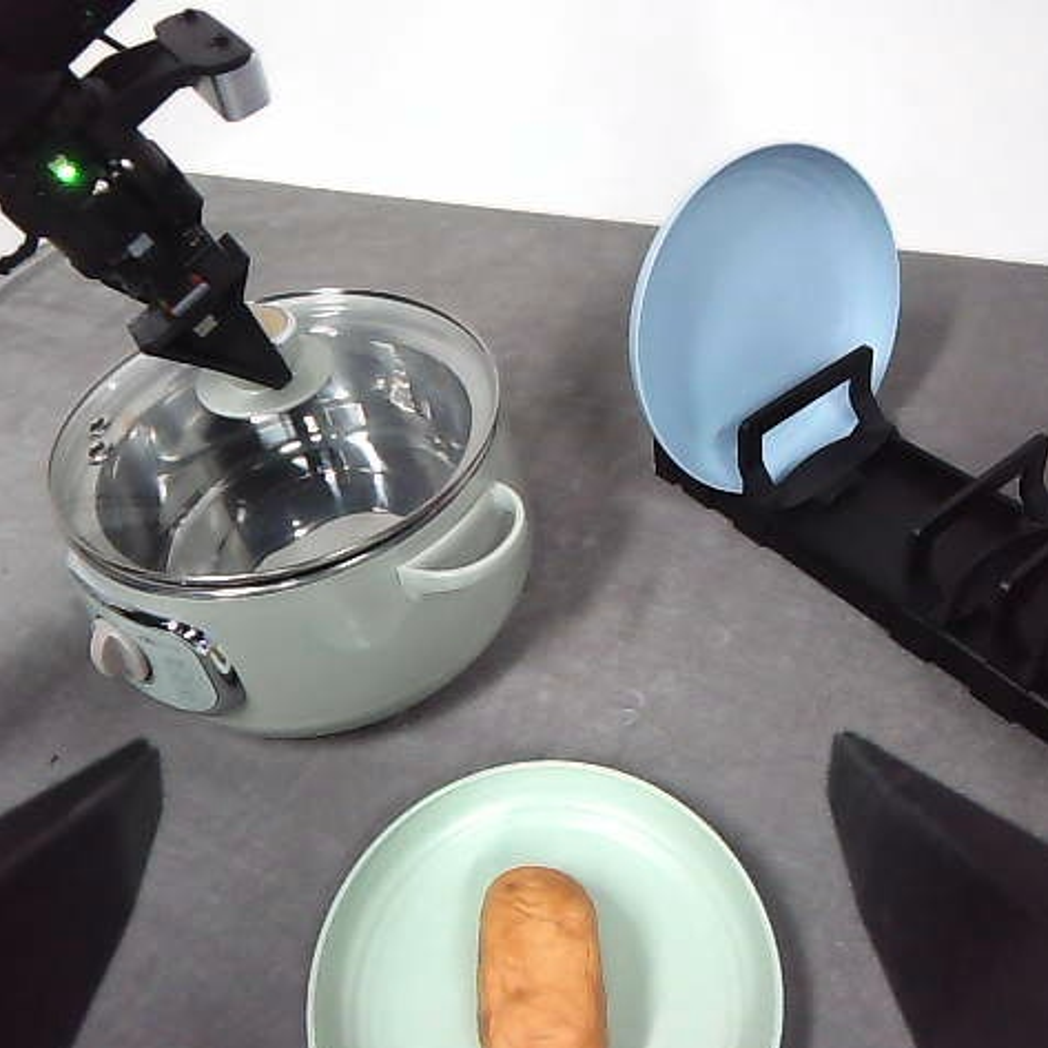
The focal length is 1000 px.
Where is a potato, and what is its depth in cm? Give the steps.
Position in the image: (537, 964)
Edge pixels: (479, 964), (601, 964)
Apparent size = 601 - 479 = 122 px
Physical size: about 4.9 cm
Depth = focal length * physical size / apparent size = 1000 * 4.9 / 122 = 40.2 cm
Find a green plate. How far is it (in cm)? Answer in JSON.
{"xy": [699, 889], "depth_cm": 45.7}
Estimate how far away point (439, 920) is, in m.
0.467
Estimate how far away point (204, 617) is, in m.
0.464
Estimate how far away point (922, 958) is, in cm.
10.3
